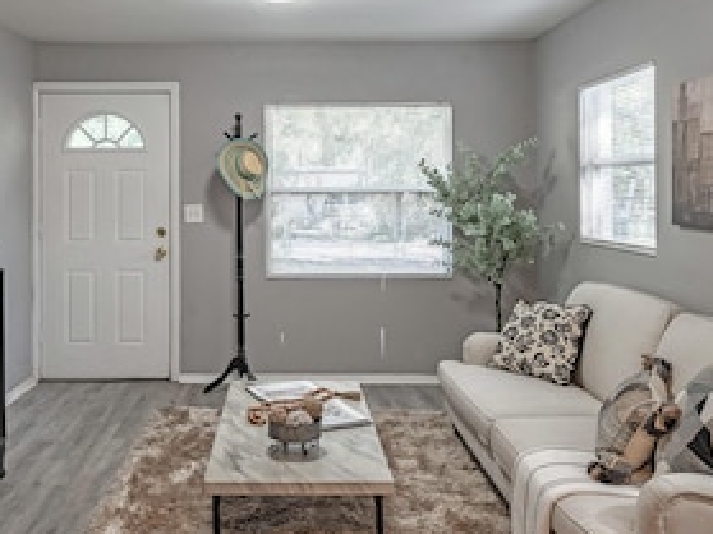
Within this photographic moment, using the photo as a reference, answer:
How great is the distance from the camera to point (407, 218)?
5514mm

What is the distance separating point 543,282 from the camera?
5505 millimetres

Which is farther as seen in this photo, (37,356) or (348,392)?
(37,356)

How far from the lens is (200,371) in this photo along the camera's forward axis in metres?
5.42

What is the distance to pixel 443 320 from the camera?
18.2 feet

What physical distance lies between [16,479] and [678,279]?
3291 mm

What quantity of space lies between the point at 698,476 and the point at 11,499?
2.71 meters

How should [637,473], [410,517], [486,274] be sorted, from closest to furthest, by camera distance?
[637,473], [410,517], [486,274]

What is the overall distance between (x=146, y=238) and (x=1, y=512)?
250cm

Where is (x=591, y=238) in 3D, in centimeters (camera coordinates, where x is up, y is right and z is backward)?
(19, 139, -477)

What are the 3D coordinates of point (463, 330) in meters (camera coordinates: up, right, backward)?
(-0.44, 0.73, -5.58)

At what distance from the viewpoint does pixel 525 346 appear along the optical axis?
13.5ft

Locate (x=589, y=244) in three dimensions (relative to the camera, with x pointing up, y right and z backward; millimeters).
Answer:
(157, 1378, -4798)

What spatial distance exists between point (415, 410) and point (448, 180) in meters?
1.59

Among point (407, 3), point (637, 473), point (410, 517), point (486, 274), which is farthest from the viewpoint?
point (486, 274)

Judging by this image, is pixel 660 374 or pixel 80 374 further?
pixel 80 374

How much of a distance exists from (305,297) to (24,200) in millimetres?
2116

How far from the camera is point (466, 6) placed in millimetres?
4392

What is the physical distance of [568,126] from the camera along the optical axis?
499 centimetres

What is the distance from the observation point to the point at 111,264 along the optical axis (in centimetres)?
527

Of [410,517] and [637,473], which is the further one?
[410,517]

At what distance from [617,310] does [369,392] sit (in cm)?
193

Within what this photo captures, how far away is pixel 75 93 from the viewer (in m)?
5.10
